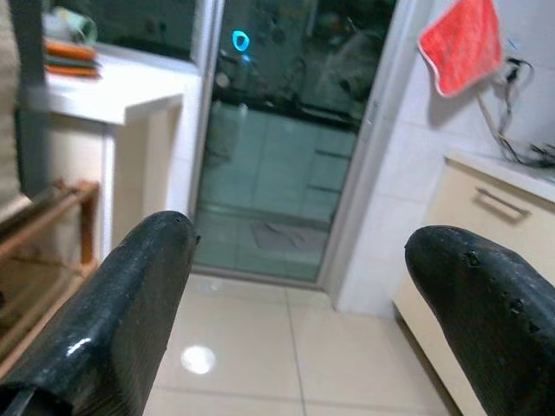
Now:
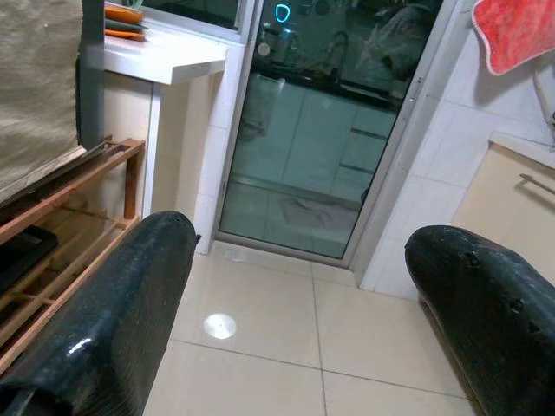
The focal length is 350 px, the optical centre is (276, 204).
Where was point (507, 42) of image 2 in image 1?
[452, 67]
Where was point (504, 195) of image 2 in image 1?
[464, 209]
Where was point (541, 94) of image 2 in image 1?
[487, 112]
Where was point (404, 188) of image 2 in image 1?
[370, 207]
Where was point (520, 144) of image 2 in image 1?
[474, 159]
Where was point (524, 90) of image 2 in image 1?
[471, 110]
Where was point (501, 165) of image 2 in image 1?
[459, 180]
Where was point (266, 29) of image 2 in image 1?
[225, 58]
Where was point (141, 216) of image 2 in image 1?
[101, 258]
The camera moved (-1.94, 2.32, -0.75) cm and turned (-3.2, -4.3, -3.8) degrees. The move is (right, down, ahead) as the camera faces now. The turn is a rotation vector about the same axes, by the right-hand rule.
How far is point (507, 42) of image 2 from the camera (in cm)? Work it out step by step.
Match in image 1: (452, 67)
Lens distortion: small
Without the rotation = (452, 67) rotated by (3.2, 4.3, 3.8) degrees = (501, 51)
Shift in y = 51 - 42 = 9 px, too small to triangulate
Estimated depth ≈ 88.2 cm
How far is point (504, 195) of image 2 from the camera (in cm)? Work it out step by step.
Match in image 1: (464, 209)
Lens distortion: small
Without the rotation = (464, 209) rotated by (3.2, 4.3, 3.8) degrees = (499, 203)
Shift in y = 203 - 195 = 8 px, too small to triangulate
Estimated depth ≈ 96.3 cm
